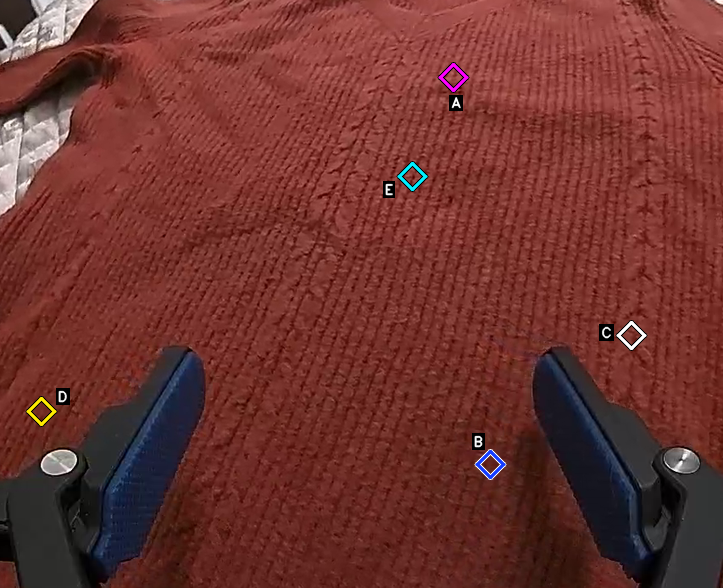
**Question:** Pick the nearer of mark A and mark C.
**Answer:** mark C

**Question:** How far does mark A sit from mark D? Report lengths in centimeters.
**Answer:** 20.5 centimetres

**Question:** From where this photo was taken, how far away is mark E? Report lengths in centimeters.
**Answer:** 17.8 centimetres

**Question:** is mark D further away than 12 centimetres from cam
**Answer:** yes

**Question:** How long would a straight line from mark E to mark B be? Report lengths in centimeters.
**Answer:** 10.1 centimetres

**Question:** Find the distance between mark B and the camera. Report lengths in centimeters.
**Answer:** 12.0 centimetres

